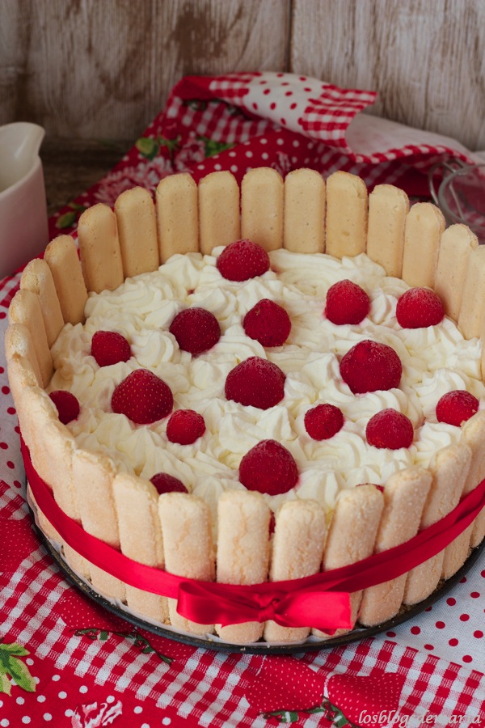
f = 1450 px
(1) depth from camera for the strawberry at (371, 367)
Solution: Maybe 822 mm.
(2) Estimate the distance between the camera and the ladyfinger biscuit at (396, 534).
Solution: 738 mm, roughly.
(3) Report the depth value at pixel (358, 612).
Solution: Around 765 mm.
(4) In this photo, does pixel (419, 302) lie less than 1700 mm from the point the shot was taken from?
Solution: Yes.
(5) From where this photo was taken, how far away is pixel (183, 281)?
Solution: Estimated at 917 mm.
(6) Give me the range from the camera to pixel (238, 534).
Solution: It's roughly 712 mm from the lens.
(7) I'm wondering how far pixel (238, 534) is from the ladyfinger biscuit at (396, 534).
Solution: roughly 85 mm
